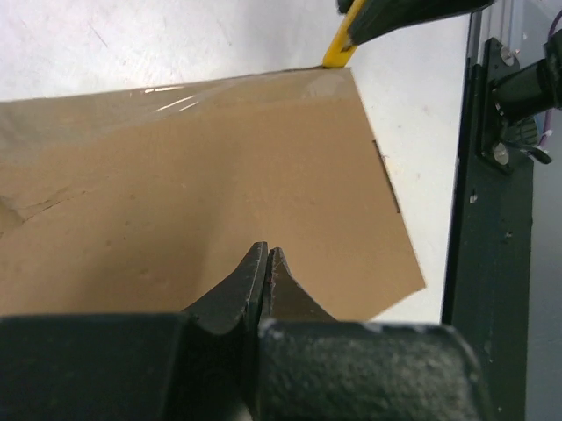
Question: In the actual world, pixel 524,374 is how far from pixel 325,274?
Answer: approximately 33.9 centimeters

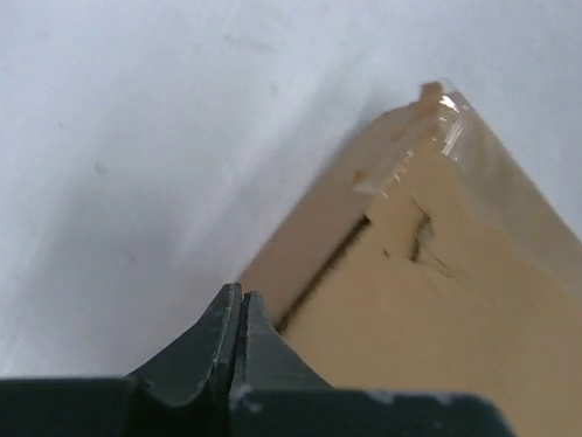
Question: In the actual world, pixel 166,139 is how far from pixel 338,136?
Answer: approximately 8.2 centimeters

